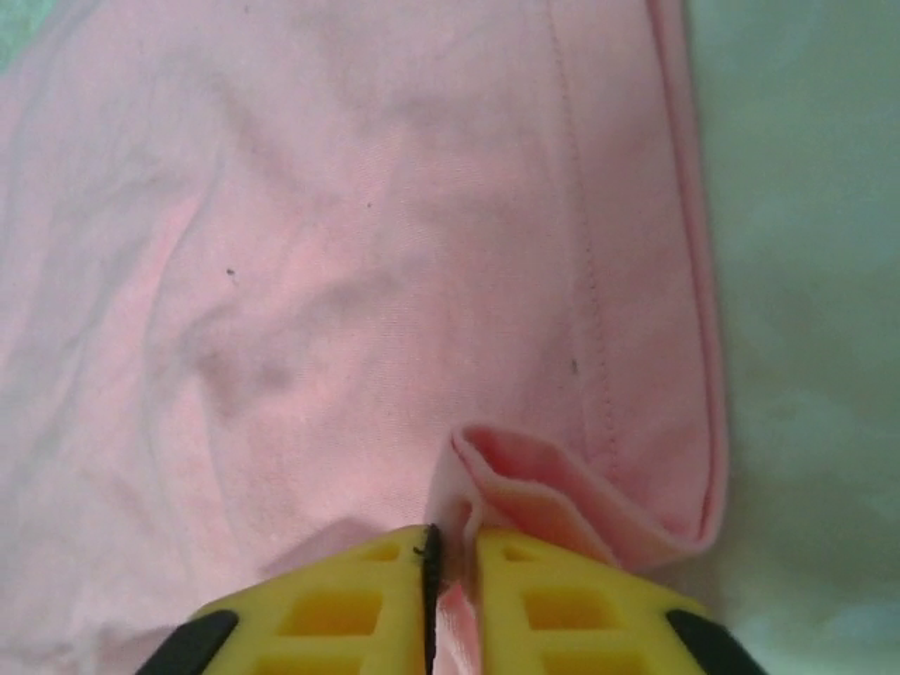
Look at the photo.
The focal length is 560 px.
### State the gripper-frame displacement from the fingertips to the pink cloth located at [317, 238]. (in centimeters) Number only. Use signs: + is right and up and forward.
[-3.7, 3.2, 8.2]

